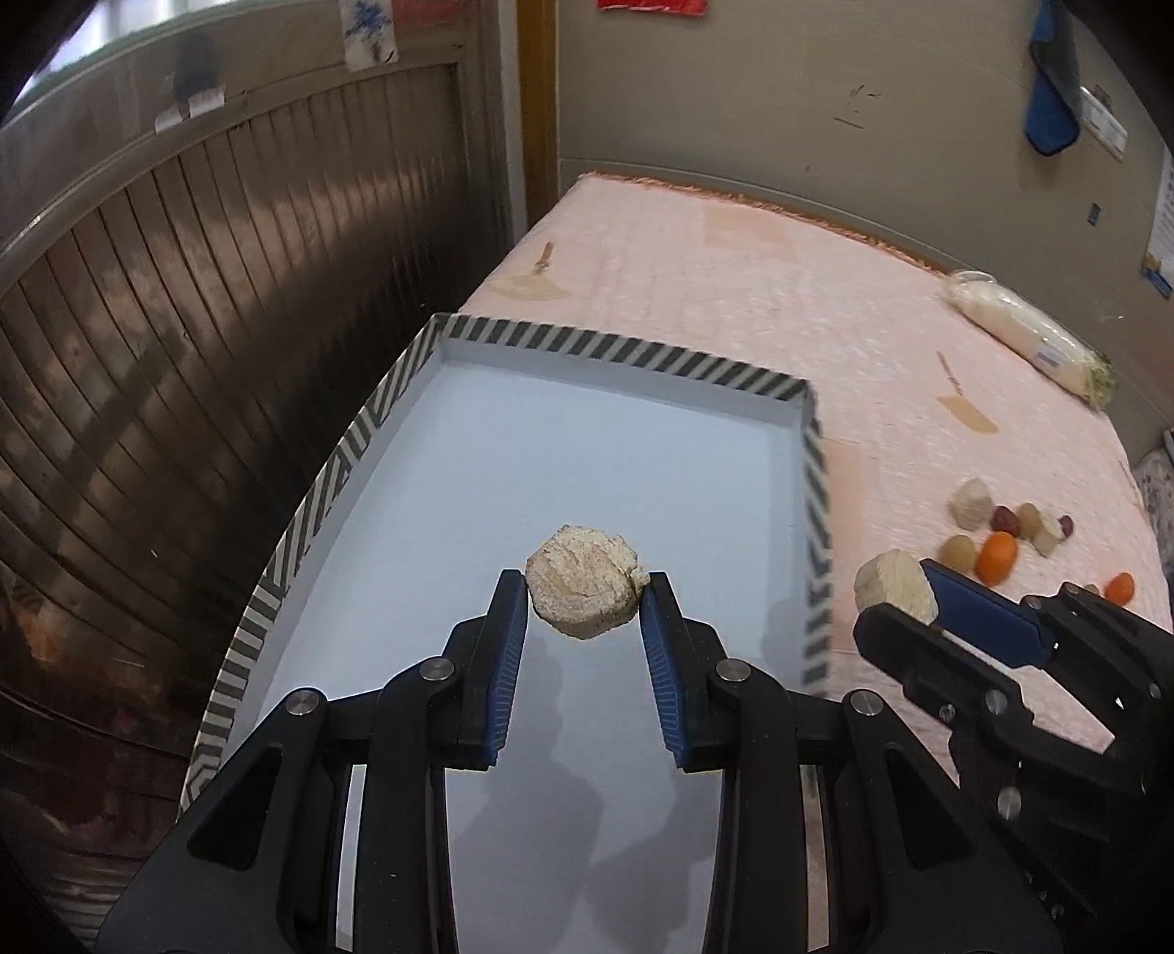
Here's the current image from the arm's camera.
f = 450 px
Since the beige round chunk won't move, the striped-rim tray @ (815, 514) must go to the left in the image to meet it.
versus the beige round chunk, the striped-rim tray @ (815, 514) in camera depth: farther
